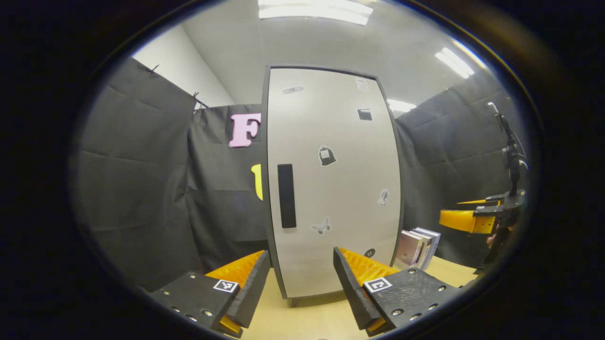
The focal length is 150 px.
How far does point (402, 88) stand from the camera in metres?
2.125

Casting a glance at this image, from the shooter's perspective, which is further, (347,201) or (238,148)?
(238,148)

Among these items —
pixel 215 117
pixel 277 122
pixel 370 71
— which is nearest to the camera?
pixel 277 122

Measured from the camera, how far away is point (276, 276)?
12.45 inches

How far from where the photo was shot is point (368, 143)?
36.7 centimetres

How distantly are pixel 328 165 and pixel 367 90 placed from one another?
0.322m

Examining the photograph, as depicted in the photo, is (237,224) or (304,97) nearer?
(304,97)

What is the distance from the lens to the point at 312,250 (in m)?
0.332

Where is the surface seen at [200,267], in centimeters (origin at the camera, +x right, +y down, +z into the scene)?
(-71.0, 77.2, 69.0)

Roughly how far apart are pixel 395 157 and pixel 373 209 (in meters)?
0.181

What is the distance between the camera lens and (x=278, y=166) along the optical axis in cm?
33.3

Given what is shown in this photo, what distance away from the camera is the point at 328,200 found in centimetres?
34.4

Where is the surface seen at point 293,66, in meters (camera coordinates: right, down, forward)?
(-0.022, -0.380, 0.369)

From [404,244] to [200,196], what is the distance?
121.9 centimetres

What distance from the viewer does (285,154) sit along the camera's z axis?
0.338 meters

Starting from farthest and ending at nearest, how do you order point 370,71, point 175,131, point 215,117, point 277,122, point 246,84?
point 246,84 > point 370,71 > point 215,117 > point 175,131 > point 277,122

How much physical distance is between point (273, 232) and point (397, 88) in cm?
348.1

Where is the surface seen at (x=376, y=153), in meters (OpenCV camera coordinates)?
(0.206, -0.058, 0.368)

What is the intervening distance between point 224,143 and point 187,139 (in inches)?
12.50

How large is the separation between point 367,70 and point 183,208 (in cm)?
312.8

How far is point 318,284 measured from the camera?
1.069 ft

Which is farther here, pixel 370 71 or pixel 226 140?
pixel 370 71

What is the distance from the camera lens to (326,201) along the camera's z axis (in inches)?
13.50
